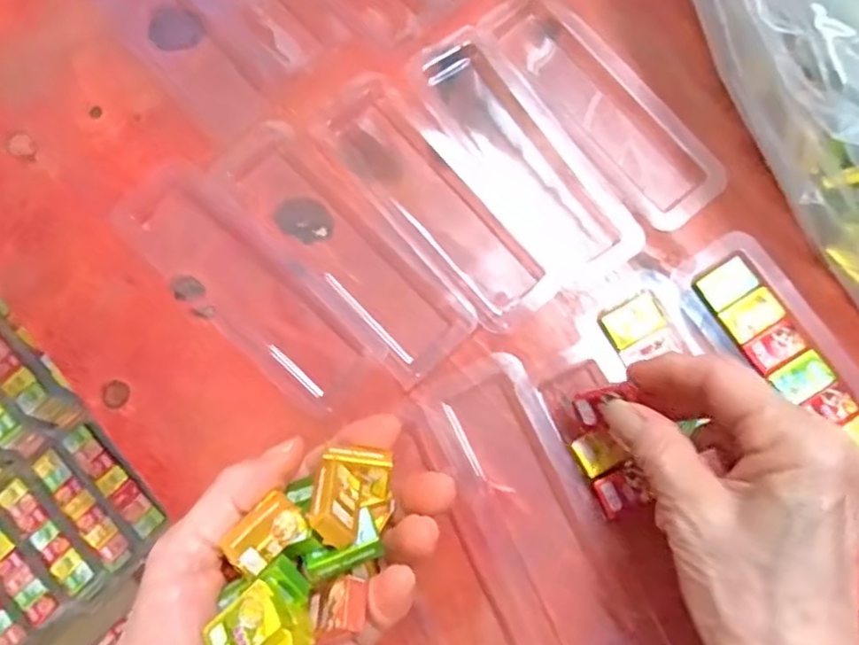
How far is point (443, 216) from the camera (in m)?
0.305
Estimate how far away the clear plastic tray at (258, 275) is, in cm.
30.2
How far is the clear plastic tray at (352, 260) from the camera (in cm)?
30.5
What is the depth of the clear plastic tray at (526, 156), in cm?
31.6
